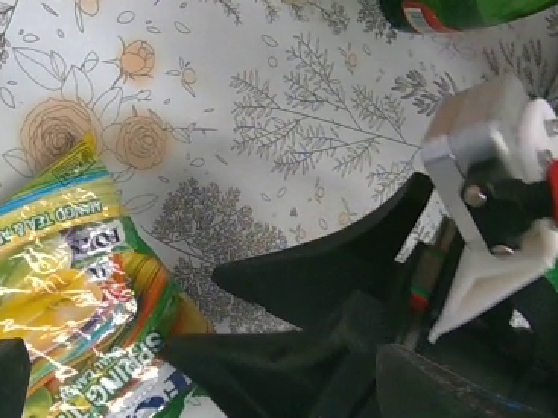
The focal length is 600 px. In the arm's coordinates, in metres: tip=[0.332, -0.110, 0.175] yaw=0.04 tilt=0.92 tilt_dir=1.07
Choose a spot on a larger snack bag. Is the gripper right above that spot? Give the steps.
Larger snack bag: at (53, 271)
Going straight down, the gripper lands at: (35, 295)
Offset right in the image ≈ 0.008 m
Offset up in the image ≈ 0.010 m
Image right, in the arm's axes = (cos(yaw), sin(yaw)) = (cos(0.04), sin(0.04)) = (0.999, 0.040)
Image up, in the arm's axes = (-sin(yaw), cos(yaw)) = (-0.040, 0.999)
Move = offset right × image right + offset up × image up = 0.008 × (0.999, 0.040) + 0.010 × (-0.040, 0.999) = (0.008, 0.010) m
Goal = tip + move = (0.332, -0.110) + (0.008, 0.010) = (0.340, -0.100) m
Length of the move = √(0.008² + 0.010²) = 0.013 m
Lined up (within 0.02 m)? 0.013 < 0.02, so yes
